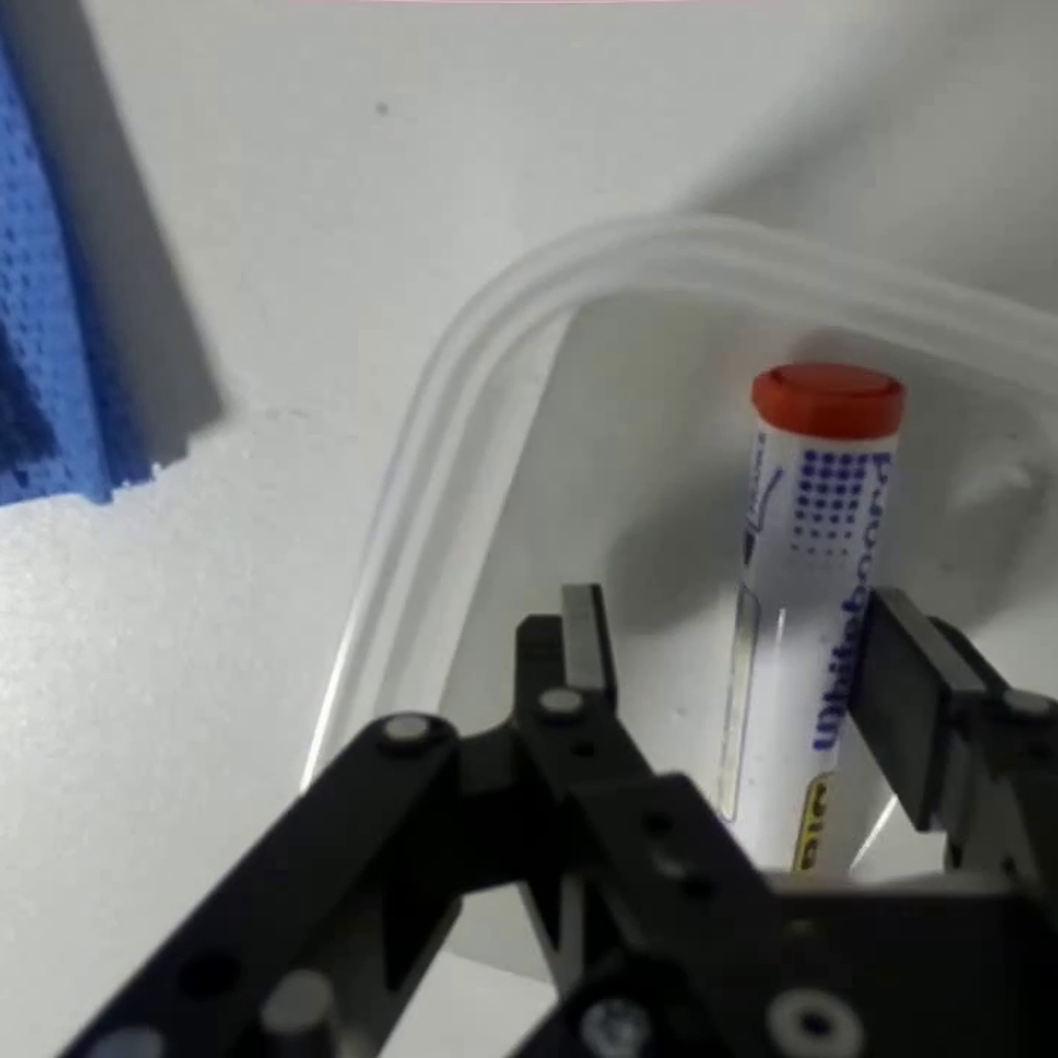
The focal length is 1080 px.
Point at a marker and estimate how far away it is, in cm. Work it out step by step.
Position in the image: (830, 406)
Edges: (737, 611), (859, 621)
Size in pixels = sqrt((859 - 737)^2 + (621 - 611)^2) = 122 px
Real size: about 1.8 cm
Distance = focal length * real size / size in pixels = 1080 * 1.8 / 122 = 15.9 cm
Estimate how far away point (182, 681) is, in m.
0.20
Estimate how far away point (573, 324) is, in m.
0.17
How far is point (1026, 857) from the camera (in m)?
0.09
